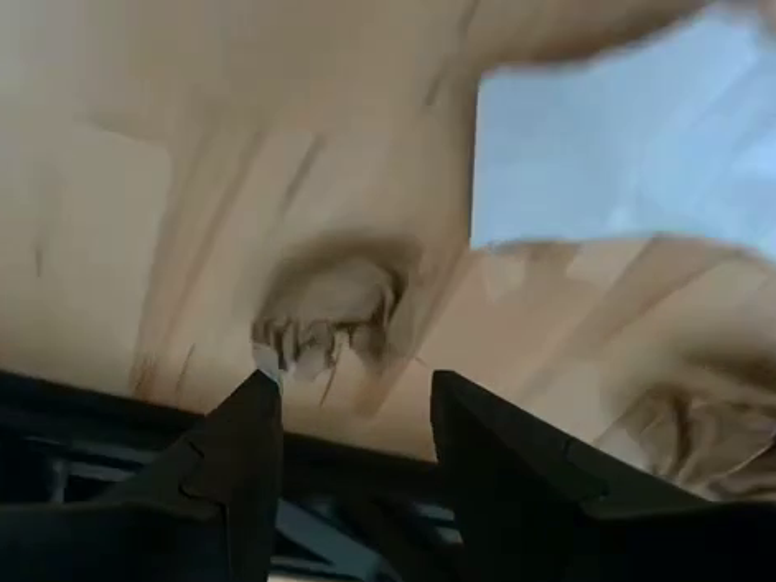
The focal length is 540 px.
how far left-right is the brown paper wad at x=335, y=310 relative to the hand
Answer in centimeters.
Left 0.4 centimeters.
how far ahead of the gripper tips is the brown paper wad at x=335, y=310 along its axis
Answer in centimeters.
5.3 centimeters.
